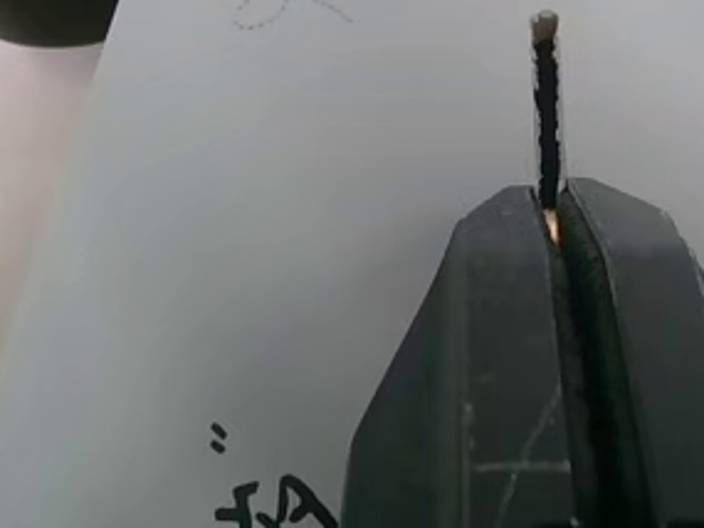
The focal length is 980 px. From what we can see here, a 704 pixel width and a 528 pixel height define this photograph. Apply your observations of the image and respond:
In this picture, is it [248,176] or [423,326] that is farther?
[248,176]

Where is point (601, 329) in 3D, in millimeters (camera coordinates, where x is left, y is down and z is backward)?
(-18, 5, -70)

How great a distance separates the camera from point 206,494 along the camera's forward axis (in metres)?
0.097

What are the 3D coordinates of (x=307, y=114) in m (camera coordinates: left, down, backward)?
(0.005, -0.019, -0.121)

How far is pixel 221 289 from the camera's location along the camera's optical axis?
0.110 meters

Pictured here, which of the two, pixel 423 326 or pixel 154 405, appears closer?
pixel 423 326

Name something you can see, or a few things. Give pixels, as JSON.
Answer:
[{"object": "gold coin", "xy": [552, 223]}]

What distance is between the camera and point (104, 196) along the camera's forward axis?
119 mm

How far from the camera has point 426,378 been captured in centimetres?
6.9

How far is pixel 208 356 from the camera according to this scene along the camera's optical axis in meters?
0.106

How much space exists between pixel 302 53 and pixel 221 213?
0.026 m

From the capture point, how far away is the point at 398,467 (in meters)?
0.065

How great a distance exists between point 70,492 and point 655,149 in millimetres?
73

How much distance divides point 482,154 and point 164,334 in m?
0.041

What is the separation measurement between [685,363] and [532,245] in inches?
0.69

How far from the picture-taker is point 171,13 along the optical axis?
0.135m

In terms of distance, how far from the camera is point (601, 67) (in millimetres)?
118
